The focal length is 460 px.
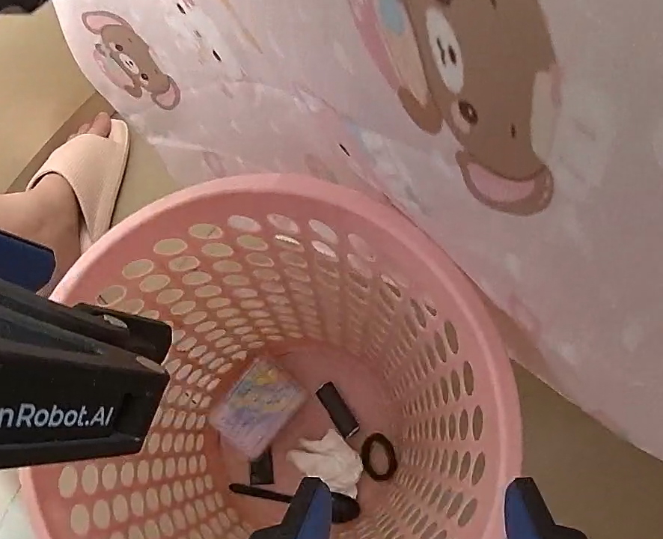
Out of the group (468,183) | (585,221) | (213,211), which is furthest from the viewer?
(213,211)

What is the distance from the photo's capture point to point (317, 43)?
124mm

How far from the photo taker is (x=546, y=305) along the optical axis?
13.1 centimetres

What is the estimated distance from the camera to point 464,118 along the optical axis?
0.098 metres

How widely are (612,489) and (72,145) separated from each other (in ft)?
2.169

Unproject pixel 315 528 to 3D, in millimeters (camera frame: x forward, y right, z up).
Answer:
(91, -5, -57)

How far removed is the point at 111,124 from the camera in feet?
1.643

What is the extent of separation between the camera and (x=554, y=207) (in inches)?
3.74

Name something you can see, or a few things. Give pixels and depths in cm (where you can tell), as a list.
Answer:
- black hair tie (378, 455)
- crumpled tissue (328, 459): 36.1 cm

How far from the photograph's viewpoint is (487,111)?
0.090 m

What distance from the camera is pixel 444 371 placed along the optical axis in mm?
232

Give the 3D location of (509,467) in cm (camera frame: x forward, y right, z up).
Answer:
(16.3, 7.1, -7.9)

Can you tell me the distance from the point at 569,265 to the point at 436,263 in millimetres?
90

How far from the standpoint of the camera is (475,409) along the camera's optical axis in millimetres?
197

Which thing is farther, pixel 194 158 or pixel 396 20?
pixel 194 158

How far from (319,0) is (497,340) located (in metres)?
0.147

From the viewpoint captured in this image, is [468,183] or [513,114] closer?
[513,114]

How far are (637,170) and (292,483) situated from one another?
1.206ft
